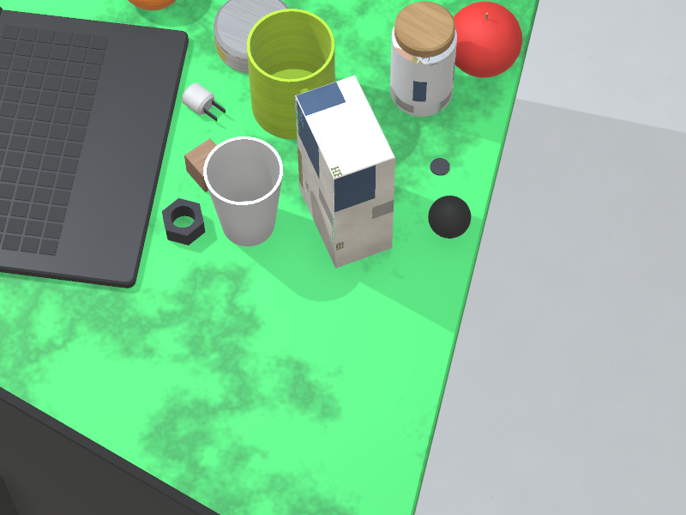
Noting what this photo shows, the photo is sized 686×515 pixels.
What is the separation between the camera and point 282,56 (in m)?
2.01

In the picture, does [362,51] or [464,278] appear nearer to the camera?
[464,278]

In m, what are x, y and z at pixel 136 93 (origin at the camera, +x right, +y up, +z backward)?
(-0.214, 0.169, -2.011)

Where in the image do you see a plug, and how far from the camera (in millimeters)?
[200,99], 1995 millimeters

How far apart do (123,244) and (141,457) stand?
225 millimetres

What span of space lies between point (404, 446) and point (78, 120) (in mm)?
486

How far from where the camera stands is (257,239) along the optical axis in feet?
6.32

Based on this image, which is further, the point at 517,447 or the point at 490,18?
the point at 517,447

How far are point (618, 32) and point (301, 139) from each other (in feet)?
3.53

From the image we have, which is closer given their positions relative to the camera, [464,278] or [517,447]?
[464,278]

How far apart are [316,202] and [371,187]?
102mm

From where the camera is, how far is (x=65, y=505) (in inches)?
58.82

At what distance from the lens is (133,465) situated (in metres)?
1.33

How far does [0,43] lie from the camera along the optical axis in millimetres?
2041

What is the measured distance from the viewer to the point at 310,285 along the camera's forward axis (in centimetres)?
191.8

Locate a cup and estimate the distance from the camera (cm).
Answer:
(243, 182), 193.4 cm

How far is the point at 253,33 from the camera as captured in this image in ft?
6.34

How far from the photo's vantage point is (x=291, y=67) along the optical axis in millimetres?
2031

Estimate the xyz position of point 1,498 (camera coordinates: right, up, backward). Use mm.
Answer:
(-272, -191, -1544)
